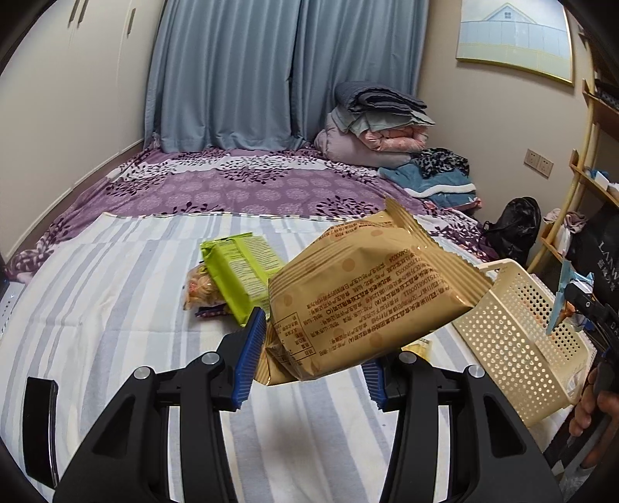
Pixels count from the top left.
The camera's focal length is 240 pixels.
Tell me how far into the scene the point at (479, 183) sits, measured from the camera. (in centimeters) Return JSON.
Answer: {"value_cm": 109.2}
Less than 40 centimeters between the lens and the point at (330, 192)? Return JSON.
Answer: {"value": false}
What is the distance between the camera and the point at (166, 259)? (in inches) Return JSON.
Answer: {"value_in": 16.1}
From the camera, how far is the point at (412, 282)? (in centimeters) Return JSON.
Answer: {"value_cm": 6.9}
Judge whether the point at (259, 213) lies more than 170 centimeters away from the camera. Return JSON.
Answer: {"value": false}
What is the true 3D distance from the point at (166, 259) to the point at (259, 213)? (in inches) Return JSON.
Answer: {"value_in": 15.4}
